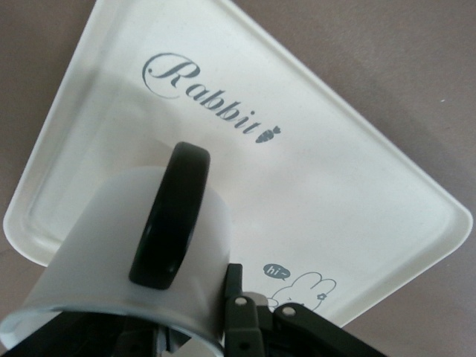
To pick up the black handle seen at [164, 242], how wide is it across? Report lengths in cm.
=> 1.5 cm
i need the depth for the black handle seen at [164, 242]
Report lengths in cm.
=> 9.4 cm
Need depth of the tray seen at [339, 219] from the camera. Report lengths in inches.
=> 9.0 in
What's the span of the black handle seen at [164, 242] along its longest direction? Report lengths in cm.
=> 5.8 cm
